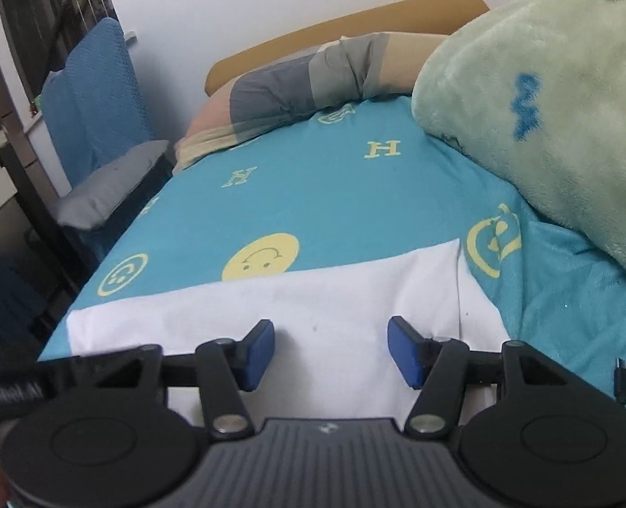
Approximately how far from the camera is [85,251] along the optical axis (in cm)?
74.7

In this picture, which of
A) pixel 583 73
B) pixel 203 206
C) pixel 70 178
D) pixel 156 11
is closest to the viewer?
pixel 583 73

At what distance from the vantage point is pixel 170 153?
94.6 centimetres

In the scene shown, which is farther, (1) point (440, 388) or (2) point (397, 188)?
(2) point (397, 188)

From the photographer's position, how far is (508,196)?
0.24m

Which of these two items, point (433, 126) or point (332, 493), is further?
point (433, 126)

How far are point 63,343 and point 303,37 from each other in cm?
88.0

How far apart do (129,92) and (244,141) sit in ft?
1.85

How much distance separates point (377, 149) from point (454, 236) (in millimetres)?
189

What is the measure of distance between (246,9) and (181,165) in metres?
0.62

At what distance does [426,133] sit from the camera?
1.227 ft

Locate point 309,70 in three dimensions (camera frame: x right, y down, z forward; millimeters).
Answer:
(-10, -333, 550)

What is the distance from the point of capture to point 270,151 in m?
0.49

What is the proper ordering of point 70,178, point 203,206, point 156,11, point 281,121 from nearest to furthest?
point 203,206 → point 281,121 → point 156,11 → point 70,178

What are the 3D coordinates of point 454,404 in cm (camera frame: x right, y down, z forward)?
(3.0, 3.3, 6.3)

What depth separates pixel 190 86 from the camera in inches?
39.95

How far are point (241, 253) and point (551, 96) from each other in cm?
28.0

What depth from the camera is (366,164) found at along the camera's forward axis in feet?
1.17

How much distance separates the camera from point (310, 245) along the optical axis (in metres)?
0.27

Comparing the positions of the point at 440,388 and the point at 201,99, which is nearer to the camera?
the point at 440,388

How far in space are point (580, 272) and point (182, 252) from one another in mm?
360

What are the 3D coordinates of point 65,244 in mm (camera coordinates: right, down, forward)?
(-632, -20, 689)

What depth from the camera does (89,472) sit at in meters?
0.04
